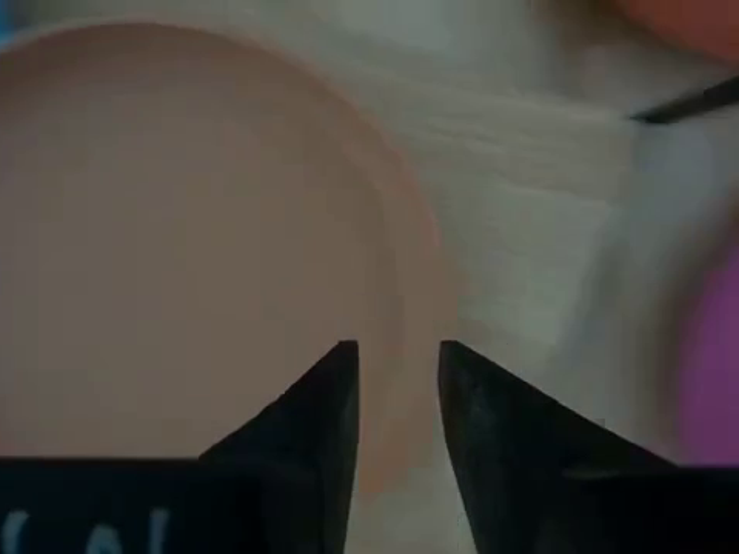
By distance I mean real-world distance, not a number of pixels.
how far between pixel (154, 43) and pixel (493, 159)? 0.133 metres
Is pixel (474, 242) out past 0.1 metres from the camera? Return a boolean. True
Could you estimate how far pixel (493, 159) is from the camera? 0.190 metres
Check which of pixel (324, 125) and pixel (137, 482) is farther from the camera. Pixel (324, 125)
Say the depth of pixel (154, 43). 0.183 metres
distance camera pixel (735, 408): 0.229 metres
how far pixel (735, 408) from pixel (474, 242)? 0.152 metres
